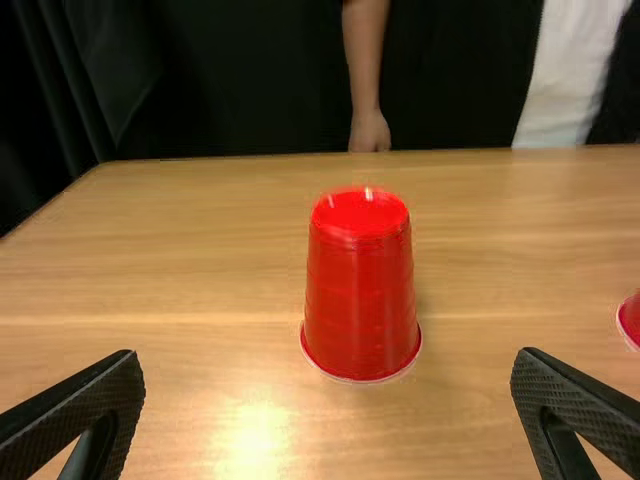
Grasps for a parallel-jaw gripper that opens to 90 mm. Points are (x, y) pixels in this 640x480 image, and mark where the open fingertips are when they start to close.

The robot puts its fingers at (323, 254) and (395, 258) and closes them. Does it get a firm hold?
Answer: No

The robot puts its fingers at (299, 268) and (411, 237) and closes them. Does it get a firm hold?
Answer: Yes

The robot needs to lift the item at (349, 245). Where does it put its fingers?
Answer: [[293, 257], [426, 258]]

